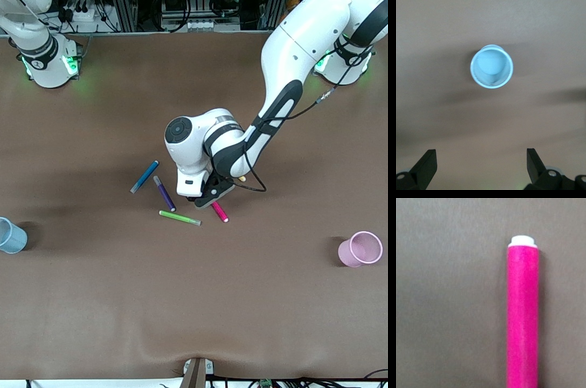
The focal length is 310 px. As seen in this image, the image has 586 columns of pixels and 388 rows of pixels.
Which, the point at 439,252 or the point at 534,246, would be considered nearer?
the point at 534,246

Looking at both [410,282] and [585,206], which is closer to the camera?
[585,206]

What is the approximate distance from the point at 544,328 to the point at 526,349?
0.02 meters

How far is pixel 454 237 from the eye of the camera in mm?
178

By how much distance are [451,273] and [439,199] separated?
0.04 metres

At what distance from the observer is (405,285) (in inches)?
7.21

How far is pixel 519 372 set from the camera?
0.477 feet

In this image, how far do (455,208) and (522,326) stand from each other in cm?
7.8

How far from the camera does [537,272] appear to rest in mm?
154

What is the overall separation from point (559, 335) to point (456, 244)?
0.245ft

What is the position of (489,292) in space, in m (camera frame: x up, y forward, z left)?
(0.000, 0.169, 0.000)

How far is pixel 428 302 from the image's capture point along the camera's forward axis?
0.18 m

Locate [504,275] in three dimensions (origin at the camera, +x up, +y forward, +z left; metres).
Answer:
(0.009, 0.167, -0.007)

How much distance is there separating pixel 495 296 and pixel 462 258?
2.8cm

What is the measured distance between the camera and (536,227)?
0.542 feet

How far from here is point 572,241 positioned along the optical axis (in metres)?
0.16

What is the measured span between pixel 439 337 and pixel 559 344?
0.213 feet

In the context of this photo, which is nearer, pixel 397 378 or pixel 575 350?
pixel 575 350

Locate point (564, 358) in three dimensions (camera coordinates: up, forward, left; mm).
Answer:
(-33, 153, -37)

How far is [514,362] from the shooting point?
0.482 ft

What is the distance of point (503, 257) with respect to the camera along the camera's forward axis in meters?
0.17
